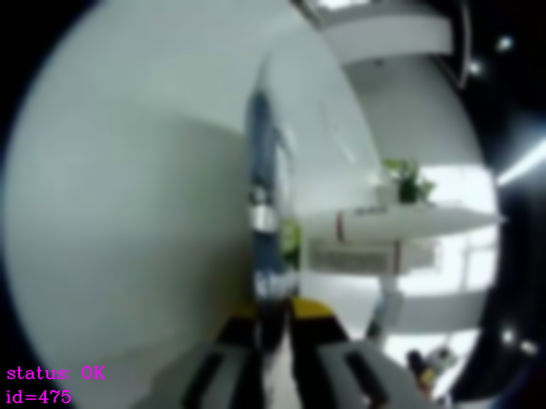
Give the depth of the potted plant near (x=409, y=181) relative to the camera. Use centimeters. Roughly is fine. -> about 80 centimetres
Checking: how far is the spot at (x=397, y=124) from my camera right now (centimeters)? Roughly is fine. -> about 193 centimetres
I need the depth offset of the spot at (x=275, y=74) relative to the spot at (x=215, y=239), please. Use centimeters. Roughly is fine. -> about 6 centimetres
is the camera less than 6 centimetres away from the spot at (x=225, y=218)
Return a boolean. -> false
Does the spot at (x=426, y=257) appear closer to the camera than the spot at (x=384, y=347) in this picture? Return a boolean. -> true
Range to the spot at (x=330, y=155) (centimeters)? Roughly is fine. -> about 25 centimetres
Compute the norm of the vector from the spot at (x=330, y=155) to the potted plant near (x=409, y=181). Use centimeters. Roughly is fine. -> about 86 centimetres
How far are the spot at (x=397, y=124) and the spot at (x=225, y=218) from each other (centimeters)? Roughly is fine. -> about 282 centimetres
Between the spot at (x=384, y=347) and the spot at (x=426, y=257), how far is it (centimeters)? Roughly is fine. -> about 301 centimetres
